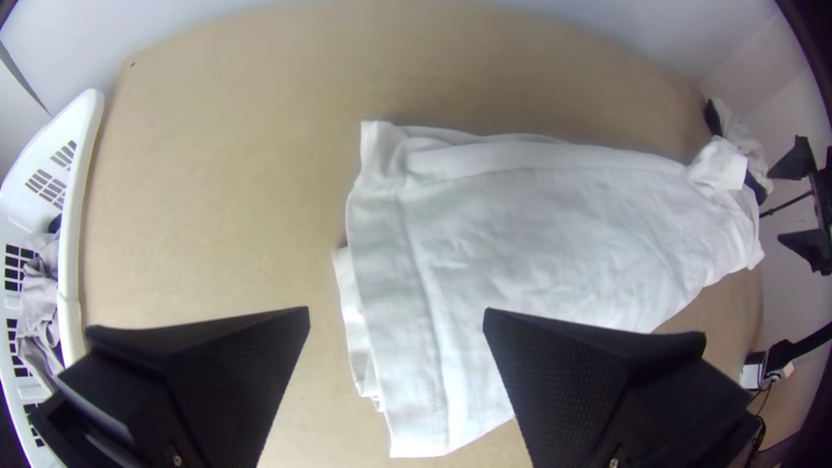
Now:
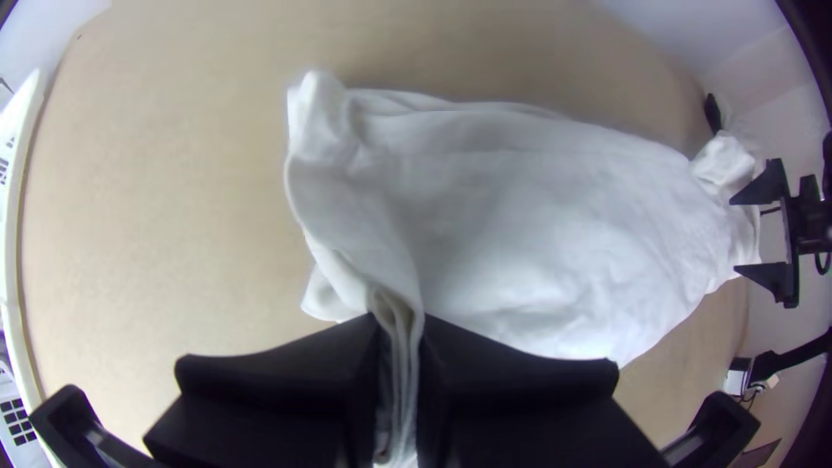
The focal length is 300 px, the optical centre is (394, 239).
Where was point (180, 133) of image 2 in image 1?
[258, 158]
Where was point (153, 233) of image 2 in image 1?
[238, 238]
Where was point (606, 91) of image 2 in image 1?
[603, 111]
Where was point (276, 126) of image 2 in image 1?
[340, 155]
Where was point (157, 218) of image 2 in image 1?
[241, 226]
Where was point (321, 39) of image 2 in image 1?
[367, 85]
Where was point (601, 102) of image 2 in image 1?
[599, 122]
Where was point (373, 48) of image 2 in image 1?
[410, 92]
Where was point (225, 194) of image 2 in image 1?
[303, 208]
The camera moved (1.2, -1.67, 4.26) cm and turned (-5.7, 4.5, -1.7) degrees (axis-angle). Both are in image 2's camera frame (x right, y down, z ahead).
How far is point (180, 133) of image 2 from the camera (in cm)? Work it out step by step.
In image 1: (258, 158)
Lens distortion: too large to triangulate
Estimated depth ~ 12.1 cm
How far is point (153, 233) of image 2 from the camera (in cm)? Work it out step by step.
In image 1: (238, 238)
Lens distortion: too large to triangulate
Estimated depth ~ 11.3 cm
